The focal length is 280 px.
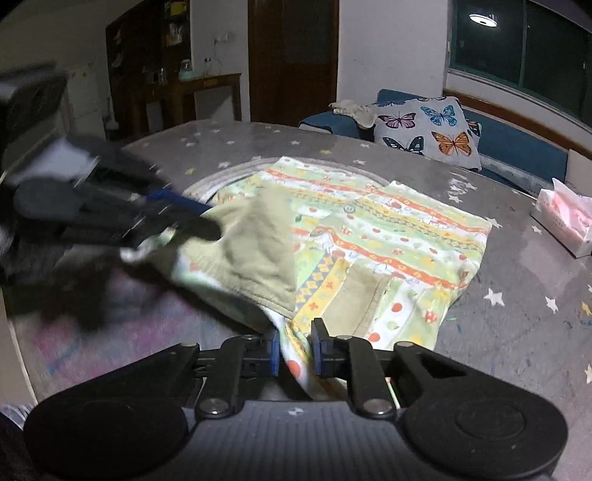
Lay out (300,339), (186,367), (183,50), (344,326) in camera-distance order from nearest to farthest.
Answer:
1. (186,367)
2. (300,339)
3. (344,326)
4. (183,50)

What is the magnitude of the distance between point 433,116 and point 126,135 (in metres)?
4.185

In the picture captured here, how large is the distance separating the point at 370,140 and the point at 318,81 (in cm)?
95.4

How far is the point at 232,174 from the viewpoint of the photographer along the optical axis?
1.380 ft

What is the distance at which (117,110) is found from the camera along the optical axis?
3453 millimetres

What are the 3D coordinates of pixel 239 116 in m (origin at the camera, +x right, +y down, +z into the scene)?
(-0.547, -1.212, 2.500)

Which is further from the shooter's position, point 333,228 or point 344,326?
point 333,228

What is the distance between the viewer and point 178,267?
0.602 ft

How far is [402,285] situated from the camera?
206 millimetres

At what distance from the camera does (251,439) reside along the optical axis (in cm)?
4.2

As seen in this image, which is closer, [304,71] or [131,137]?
[304,71]

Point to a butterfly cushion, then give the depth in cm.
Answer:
[427,129], 130.8 cm

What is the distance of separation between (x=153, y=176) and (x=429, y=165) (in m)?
0.477

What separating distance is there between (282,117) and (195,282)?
8.236 ft

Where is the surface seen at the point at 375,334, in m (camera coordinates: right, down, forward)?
(0.055, 0.064, 0.178)

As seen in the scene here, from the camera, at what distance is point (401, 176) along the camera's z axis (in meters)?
0.425

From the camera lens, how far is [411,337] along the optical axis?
173 mm

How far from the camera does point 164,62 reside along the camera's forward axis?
2638mm
